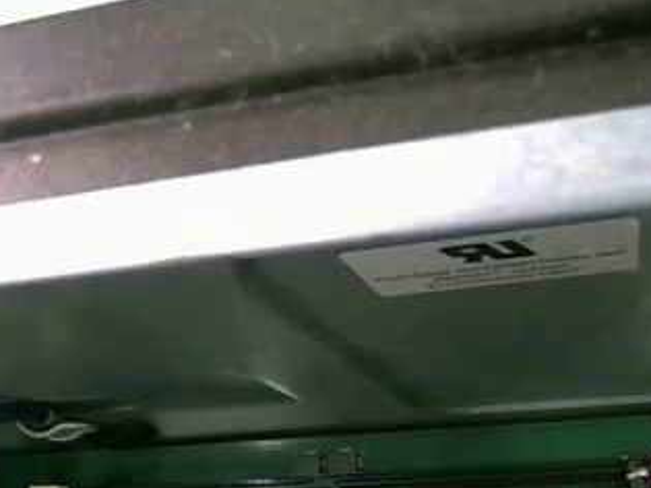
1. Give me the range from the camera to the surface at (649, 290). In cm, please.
9.8 cm
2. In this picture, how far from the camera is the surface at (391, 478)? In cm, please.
18.6 cm
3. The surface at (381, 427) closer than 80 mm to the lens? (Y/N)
N
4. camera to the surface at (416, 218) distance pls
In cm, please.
4.6 cm
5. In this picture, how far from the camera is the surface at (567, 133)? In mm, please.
44 mm
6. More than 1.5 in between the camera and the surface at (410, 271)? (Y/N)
Y
